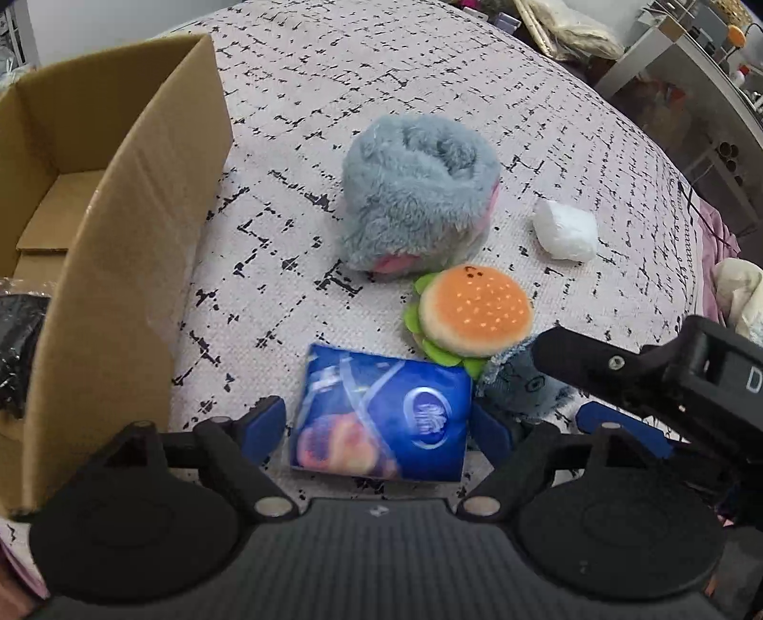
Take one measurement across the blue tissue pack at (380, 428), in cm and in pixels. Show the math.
Actual span ≈ 5.0 cm
Edges: (372, 478), (392, 357)
Apparent span = √((392 − 372)² + (478 − 357)²) = 123 px
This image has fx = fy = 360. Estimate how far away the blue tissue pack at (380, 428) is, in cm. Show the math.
Distance = focal length × actual span / apparent span = 360 × 5.0 / 123 = 14.6 cm
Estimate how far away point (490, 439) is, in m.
0.111
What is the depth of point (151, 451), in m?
0.072
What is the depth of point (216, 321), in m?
0.165
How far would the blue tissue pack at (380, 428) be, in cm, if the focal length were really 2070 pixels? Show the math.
Distance = focal length × actual span / apparent span = 2070 × 5.0 / 123 = 84.1 cm
